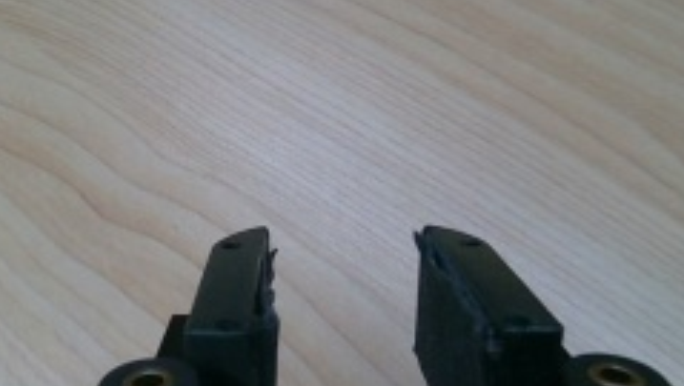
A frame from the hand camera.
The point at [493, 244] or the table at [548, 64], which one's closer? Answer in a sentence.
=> Comparing how far the table at [548, 64] and the point at [493, 244] are from the camera, the nearer is the point at [493, 244].
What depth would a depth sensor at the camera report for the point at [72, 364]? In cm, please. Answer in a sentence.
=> As far as I can tell, the point at [72, 364] is 16.7 cm from the camera.
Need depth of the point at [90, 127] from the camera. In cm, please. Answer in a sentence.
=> In this image, the depth of the point at [90, 127] is roughly 20.9 cm.
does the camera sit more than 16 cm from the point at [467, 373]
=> no
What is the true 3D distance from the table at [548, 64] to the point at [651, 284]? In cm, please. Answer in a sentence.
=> The Euclidean distance from the table at [548, 64] to the point at [651, 284] measures 8.0 cm.
